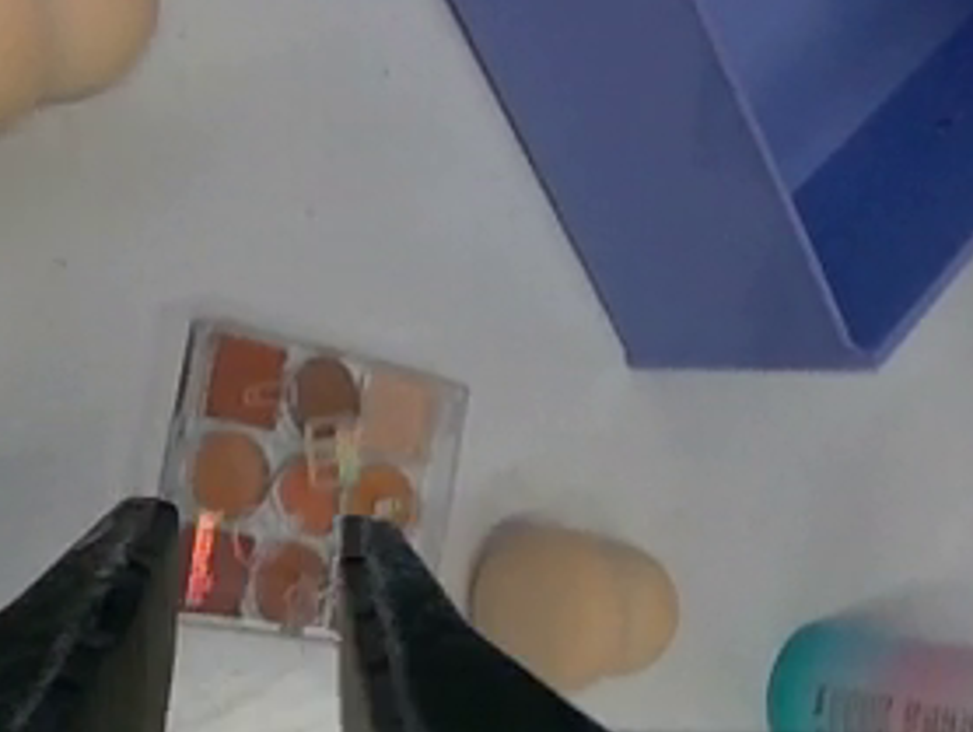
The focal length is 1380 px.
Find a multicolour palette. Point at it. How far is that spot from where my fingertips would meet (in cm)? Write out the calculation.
Where the fingertips would meet: pixel (248, 541), depth ≈ 14.9 cm
Multicolour palette: pixel (292, 443), depth ≈ 30.8 cm
Ahead = object depth − fingertip depth = 30.8 − 14.9 = 15.9 cm
Right of the fingertips ≈ 0.3 cm
Down from the fingertips ≈ -0.4 cm
Total distance = √(ahead² + right² + down²) = √(15.9² + 0.3² + (-0.4)²) = 15.9 cm
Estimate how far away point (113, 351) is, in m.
0.29
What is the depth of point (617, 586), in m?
0.32
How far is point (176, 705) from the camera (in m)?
0.30
